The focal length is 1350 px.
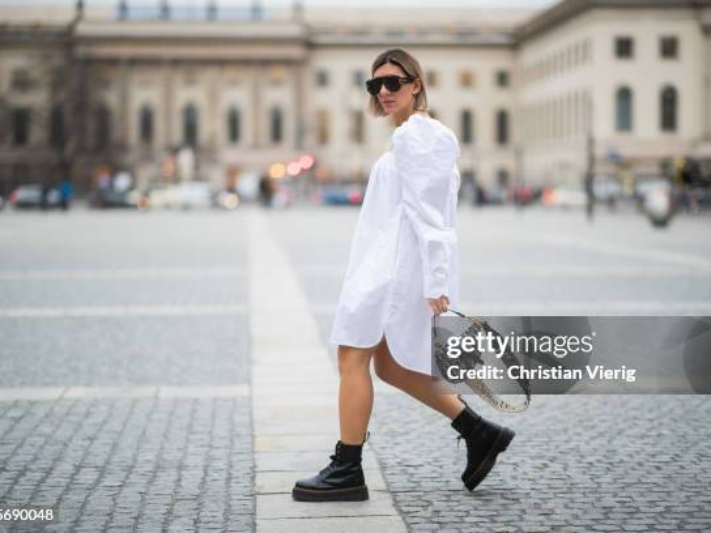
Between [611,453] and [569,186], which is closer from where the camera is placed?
[611,453]

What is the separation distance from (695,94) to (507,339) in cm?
7424

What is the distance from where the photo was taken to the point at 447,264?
5.09m

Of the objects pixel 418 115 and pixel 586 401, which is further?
pixel 586 401

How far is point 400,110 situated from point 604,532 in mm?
1799

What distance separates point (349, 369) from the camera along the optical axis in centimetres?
531

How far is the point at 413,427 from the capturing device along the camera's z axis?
7112mm

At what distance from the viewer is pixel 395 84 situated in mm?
5312

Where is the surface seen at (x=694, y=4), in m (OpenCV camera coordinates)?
(17.36, -13.41, 69.07)

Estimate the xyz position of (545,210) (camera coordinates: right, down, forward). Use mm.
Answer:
(8885, -2595, 63068)

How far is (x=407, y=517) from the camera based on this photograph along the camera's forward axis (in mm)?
5183

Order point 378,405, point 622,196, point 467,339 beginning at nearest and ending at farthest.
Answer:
point 467,339
point 378,405
point 622,196

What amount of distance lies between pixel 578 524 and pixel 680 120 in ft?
247

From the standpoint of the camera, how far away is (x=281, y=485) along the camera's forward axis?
5.68 meters

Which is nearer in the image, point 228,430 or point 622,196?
point 228,430

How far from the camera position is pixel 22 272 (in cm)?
1889

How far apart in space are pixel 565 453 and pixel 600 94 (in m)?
73.2

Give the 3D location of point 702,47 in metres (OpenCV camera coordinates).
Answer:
(18.32, -11.56, 71.26)

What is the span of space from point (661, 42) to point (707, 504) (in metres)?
73.6

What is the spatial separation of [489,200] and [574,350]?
2919 inches

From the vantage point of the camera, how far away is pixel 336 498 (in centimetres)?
538

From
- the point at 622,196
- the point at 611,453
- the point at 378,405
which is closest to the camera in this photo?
the point at 611,453

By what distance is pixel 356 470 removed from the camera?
5.41 m
